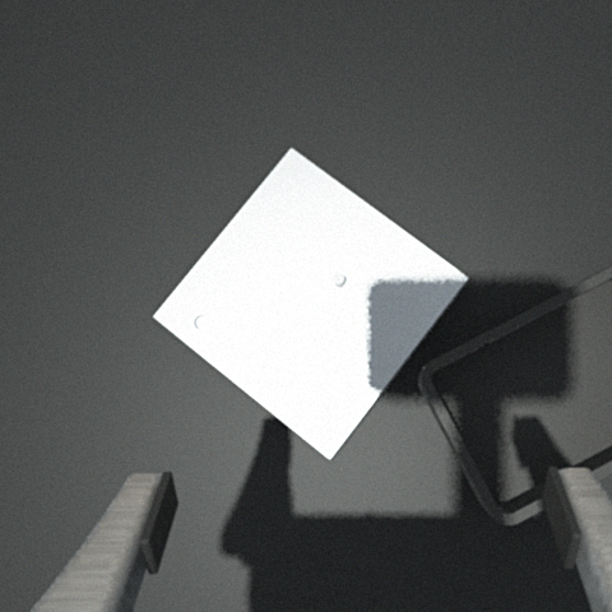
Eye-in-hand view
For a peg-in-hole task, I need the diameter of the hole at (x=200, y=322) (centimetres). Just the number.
0.6
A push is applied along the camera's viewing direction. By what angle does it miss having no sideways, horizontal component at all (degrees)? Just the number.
12
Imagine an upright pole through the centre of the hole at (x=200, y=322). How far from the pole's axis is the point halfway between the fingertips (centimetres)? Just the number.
7.6
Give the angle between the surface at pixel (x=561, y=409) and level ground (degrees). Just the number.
0
